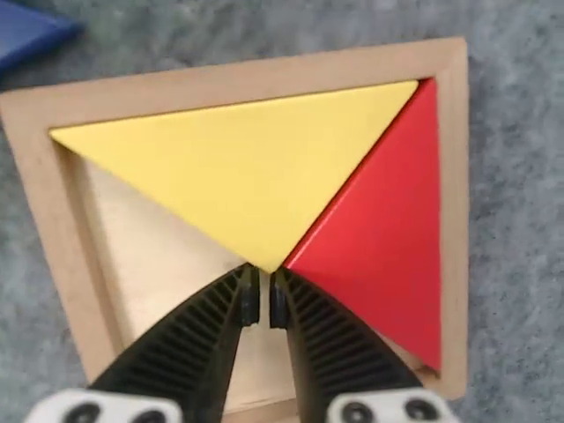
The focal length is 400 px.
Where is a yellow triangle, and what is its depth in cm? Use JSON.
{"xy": [249, 172], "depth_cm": 10.9}
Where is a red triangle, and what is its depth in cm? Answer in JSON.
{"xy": [368, 250], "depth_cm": 12.5}
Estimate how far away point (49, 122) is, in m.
0.093
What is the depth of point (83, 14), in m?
0.097
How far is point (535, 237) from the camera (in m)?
0.141
